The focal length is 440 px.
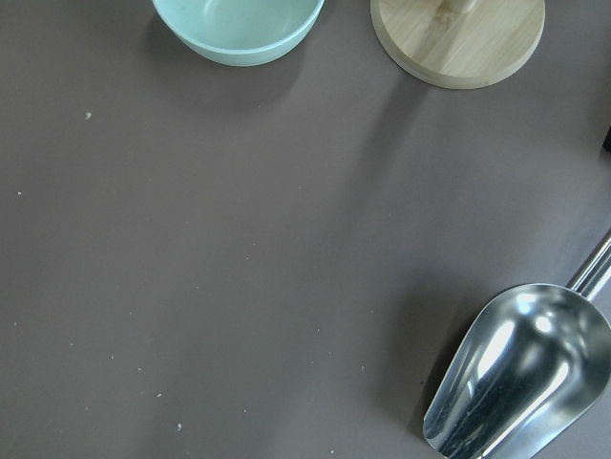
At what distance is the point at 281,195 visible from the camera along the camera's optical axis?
35.3 centimetres

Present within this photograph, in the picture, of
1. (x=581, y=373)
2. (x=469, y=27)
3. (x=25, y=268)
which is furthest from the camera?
(x=469, y=27)

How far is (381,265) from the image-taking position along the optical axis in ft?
1.13

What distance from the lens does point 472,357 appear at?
12.31 inches

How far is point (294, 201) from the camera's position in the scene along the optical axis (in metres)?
0.35

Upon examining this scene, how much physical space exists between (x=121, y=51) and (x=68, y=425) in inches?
11.73

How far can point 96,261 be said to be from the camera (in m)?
0.34

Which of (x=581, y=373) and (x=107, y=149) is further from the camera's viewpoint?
(x=107, y=149)

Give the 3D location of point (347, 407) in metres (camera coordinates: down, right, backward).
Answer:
(0.133, 0.031, -0.326)

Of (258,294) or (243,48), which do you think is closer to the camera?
(258,294)

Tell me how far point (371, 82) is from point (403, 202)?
106 mm

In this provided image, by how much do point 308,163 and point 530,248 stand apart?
0.19 m

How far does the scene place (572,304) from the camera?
0.30 m

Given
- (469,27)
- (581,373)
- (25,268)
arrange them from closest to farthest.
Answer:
(581,373) → (25,268) → (469,27)

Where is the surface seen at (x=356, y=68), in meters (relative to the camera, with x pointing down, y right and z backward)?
(-0.135, 0.043, -0.374)

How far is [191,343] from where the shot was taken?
332 millimetres

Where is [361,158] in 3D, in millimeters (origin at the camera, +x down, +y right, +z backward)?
(-57, 45, -360)

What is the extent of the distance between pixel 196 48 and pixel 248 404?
264 millimetres

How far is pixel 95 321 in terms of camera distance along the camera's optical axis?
33.4 centimetres

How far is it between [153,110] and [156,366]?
0.668ft

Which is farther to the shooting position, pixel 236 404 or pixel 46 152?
pixel 46 152

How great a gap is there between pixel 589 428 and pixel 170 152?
0.39 meters

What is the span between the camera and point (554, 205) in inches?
14.02
